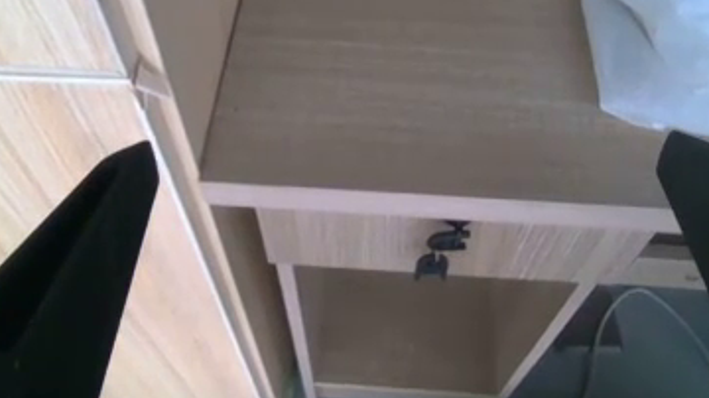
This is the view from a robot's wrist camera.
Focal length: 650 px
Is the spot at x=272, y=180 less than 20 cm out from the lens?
No
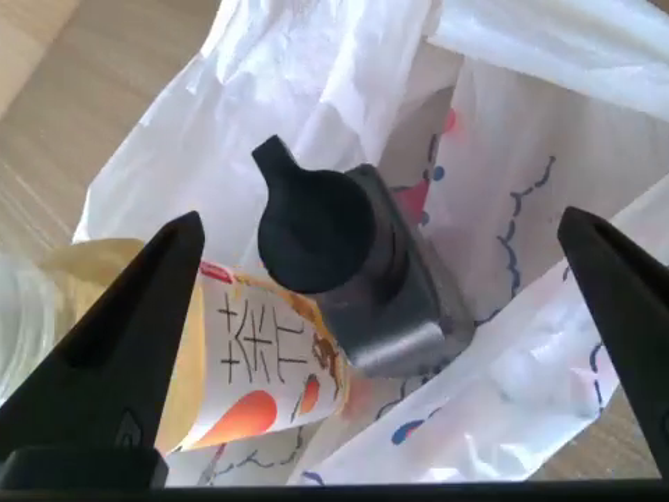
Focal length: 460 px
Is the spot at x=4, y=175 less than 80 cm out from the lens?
Yes
